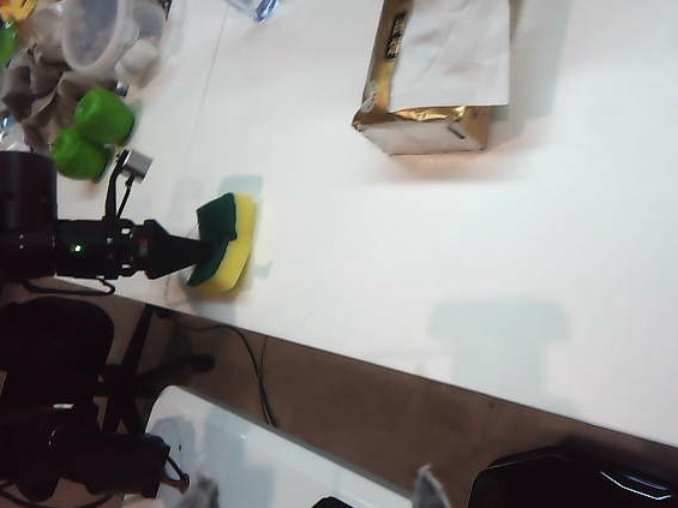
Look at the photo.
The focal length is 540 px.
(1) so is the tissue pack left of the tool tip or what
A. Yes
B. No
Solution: B. No
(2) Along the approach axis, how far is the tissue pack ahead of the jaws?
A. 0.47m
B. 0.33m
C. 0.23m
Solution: B. 0.33m
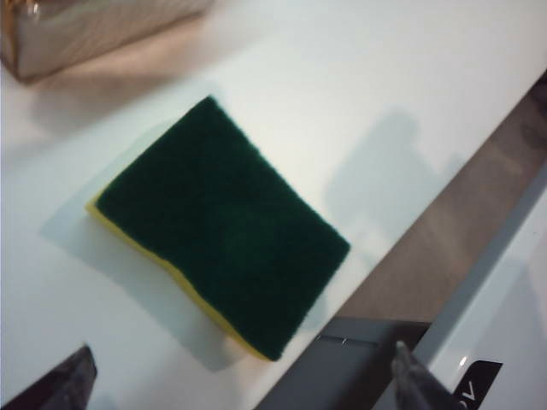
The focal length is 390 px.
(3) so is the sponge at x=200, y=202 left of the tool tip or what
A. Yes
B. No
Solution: A. Yes
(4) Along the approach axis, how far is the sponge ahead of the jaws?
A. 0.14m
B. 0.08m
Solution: B. 0.08m
